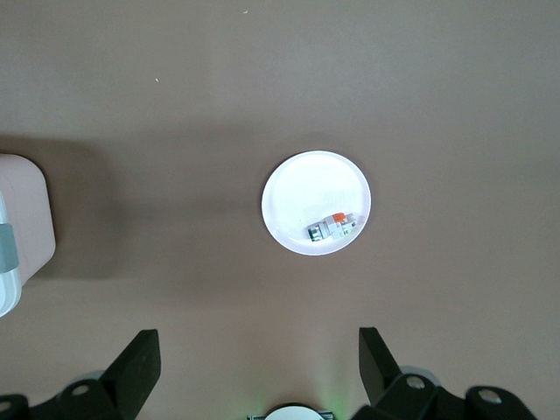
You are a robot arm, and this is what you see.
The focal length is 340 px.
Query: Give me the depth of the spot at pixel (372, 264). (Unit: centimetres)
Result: Roughly 63 centimeters
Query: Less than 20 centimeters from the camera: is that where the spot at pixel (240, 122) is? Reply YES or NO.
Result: NO
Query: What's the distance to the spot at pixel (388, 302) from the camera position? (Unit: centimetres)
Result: Roughly 66 centimeters
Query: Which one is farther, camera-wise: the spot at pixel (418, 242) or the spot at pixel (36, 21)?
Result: The spot at pixel (418, 242)
